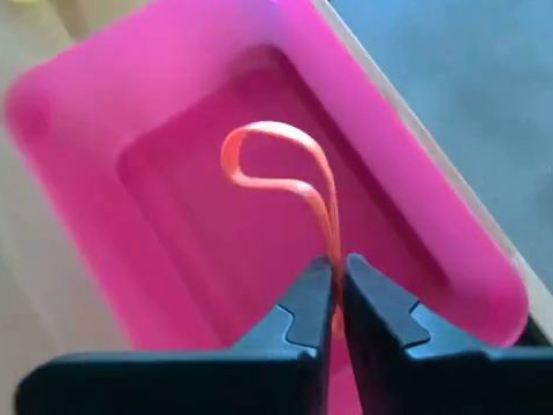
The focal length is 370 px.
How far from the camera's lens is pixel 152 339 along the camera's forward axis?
0.146 metres

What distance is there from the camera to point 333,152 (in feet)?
0.663

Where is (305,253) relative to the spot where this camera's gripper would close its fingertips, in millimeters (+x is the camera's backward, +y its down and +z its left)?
(-86, 5, 3)

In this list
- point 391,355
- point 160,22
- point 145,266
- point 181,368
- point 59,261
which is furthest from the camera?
point 59,261

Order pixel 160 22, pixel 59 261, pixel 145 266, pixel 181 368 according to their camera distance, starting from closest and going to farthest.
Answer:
pixel 181 368, pixel 160 22, pixel 145 266, pixel 59 261

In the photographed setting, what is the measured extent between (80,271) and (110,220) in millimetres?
47

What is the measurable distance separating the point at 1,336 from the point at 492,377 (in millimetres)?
231

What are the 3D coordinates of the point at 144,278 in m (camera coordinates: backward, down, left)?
(-0.172, 0.032, 0.058)

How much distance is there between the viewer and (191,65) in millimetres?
187

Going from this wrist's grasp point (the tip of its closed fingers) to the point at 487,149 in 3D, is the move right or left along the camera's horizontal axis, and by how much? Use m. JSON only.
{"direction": "right", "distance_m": 0.429}

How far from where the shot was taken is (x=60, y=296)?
199 mm

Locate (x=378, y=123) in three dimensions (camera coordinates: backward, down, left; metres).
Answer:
(-0.157, -0.036, -0.044)

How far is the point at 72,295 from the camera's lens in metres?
0.199

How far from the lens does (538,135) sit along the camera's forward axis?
0.766 meters

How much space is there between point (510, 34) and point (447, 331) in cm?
98.5

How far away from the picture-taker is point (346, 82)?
6.42 inches

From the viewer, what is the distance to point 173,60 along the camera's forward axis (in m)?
0.179

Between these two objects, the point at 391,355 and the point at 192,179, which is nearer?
the point at 391,355

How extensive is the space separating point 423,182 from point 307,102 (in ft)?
0.278

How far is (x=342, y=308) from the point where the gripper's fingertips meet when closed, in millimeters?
14

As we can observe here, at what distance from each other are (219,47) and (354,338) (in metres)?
0.157

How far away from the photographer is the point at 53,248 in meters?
0.204

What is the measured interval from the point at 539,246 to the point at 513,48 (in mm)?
442

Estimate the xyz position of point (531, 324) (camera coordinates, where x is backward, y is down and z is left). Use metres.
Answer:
(-0.169, 0.056, -0.122)

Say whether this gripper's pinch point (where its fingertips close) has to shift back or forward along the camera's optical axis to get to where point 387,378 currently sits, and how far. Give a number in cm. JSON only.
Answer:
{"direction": "back", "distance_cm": 4.4}

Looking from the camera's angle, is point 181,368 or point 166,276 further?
point 166,276
